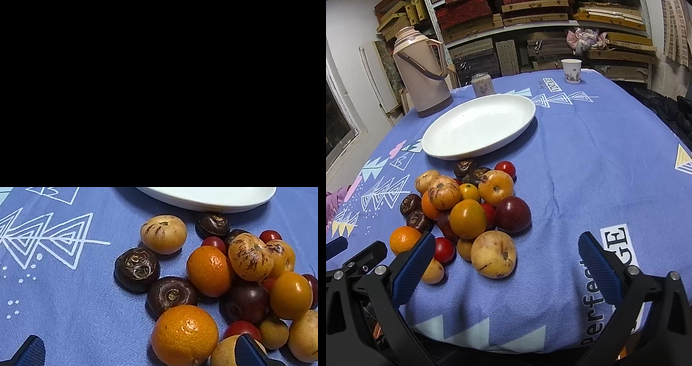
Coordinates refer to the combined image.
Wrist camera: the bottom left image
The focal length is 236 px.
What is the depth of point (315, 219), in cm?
31.0
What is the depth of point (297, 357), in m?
0.15
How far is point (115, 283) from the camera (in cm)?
21.7
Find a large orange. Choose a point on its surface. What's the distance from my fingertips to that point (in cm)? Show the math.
Where the fingertips would meet: at (140, 331), depth ≈ 13.1 cm
Large orange: at (183, 336), depth ≈ 14.3 cm
Forward = object depth − fingertip depth = 14.3 − 13.1 = 1.2 cm
Right of the fingertips ≈ 2.8 cm
Down from the fingertips ≈ 0.7 cm
Distance = √(forward² + right² + down²) = √(1.2² + 2.8² + 0.7²) = 3.1 cm
